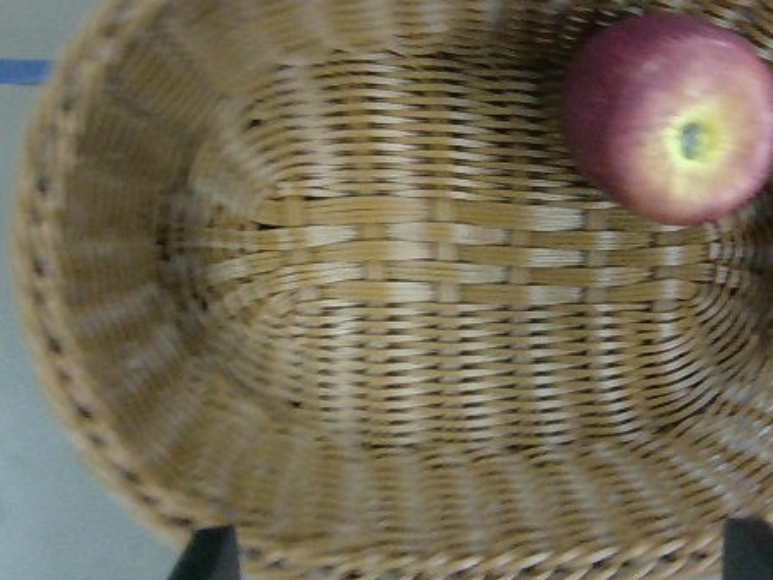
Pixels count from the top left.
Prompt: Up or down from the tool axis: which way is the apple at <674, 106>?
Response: up

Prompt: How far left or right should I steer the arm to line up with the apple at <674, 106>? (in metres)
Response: 0.076 metres right

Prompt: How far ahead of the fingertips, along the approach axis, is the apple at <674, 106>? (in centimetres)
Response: 12.5 centimetres

